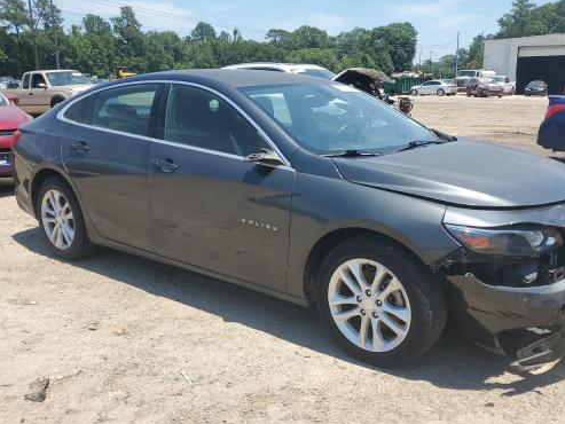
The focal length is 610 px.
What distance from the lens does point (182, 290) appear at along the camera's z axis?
4683 mm

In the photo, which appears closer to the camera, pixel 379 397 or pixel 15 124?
pixel 379 397

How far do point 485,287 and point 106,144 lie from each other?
310cm

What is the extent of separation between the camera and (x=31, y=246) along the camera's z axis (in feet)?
19.4

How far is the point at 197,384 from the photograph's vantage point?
329 centimetres

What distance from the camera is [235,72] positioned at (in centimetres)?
464

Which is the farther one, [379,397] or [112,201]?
[112,201]

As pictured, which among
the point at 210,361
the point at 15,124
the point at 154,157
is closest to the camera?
the point at 210,361

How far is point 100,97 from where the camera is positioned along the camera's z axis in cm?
505

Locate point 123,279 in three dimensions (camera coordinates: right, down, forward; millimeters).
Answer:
(-1289, 545, 4967)

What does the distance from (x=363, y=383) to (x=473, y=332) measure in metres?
0.65

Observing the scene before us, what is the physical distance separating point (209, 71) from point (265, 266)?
1.71 m

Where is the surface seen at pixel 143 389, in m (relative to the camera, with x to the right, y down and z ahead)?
(-0.74, 0.95, 3.26)

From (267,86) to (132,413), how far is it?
236cm

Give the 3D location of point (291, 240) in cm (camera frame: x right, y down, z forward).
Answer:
(6, 17, 362)

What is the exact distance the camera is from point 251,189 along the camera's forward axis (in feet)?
12.4

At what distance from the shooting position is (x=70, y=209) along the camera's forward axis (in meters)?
5.20

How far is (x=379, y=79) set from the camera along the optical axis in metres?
14.5

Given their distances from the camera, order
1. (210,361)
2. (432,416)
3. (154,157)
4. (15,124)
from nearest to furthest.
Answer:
(432,416), (210,361), (154,157), (15,124)

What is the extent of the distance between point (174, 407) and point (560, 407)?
1.96 metres

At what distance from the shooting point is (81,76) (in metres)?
22.1

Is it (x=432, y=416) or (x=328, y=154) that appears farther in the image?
(x=328, y=154)

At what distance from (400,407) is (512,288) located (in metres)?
0.82
